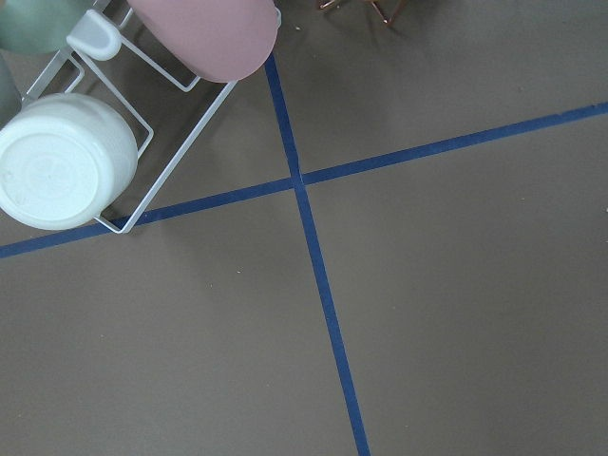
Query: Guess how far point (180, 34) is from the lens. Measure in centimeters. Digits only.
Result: 25.6
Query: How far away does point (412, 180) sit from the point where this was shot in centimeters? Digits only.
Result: 38.2
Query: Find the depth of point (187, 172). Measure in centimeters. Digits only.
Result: 37.8
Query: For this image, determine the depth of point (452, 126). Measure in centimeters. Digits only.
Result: 38.2
